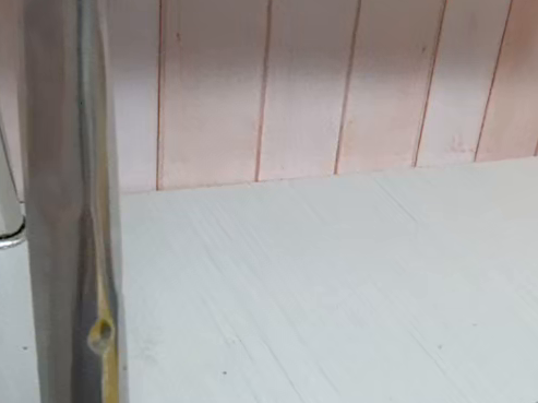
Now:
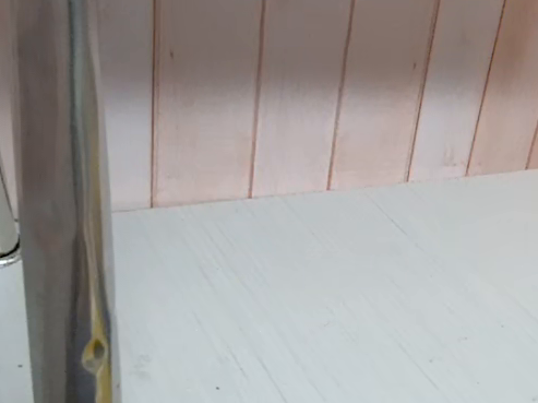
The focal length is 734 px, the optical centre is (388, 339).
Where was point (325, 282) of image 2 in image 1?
[333, 267]
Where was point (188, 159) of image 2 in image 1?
[194, 143]
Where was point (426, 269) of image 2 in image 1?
[435, 254]
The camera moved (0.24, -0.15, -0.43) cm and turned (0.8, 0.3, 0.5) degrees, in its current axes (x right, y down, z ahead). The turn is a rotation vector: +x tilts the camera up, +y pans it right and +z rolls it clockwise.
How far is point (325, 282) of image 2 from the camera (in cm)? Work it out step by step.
In image 1: (333, 267)
Lens distortion: small
Without the rotation = (333, 267) rotated by (-0.8, -0.3, -0.5) degrees = (329, 278)
Shift in x = 329 - 325 = 4 px, too small to triangulate
Depth: about 37.4 cm
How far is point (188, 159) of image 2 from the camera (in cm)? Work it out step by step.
In image 1: (194, 143)
Lens distortion: small, but non-square pixels can throw off triangulation
Depth: about 55.5 cm
